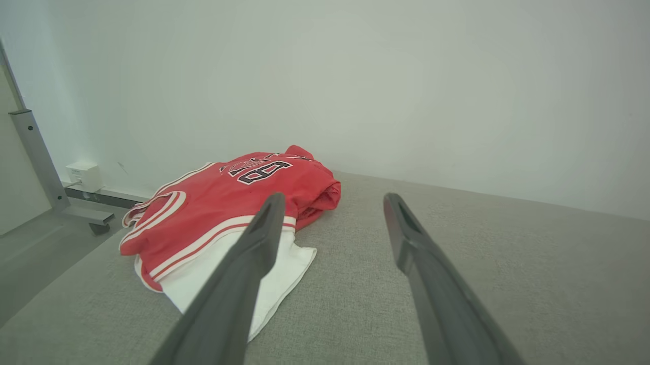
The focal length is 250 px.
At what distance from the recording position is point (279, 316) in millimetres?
228

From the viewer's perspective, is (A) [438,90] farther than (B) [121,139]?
No

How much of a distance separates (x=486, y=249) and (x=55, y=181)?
1110mm

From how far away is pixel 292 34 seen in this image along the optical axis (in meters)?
0.586

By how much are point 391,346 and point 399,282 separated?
0.069 metres

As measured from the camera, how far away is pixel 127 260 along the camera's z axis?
0.900 ft

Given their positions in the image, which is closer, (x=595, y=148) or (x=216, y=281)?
(x=216, y=281)

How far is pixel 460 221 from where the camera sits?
370 mm

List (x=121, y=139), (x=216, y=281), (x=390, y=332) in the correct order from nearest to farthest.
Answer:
(x=216, y=281)
(x=390, y=332)
(x=121, y=139)

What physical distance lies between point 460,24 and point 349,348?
0.668m

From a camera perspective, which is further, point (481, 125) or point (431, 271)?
point (481, 125)

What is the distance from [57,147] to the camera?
83.2cm

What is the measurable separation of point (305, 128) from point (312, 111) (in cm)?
4.9

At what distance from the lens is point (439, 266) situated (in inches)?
2.80

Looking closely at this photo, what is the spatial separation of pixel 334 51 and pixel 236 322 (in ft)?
2.128

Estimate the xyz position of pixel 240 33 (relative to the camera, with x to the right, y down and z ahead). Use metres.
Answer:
(-0.205, -0.399, 0.600)

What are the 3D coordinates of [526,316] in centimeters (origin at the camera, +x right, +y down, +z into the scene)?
(20.7, 12.5, 23.8)

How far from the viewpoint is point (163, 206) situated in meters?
0.298

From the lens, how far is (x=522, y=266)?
0.293 metres

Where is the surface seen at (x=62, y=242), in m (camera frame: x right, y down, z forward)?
(-0.790, 0.149, 0.708)

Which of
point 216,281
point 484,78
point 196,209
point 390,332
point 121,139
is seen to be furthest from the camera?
point 121,139

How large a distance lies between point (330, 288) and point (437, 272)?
201 millimetres

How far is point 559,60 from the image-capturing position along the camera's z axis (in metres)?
0.527
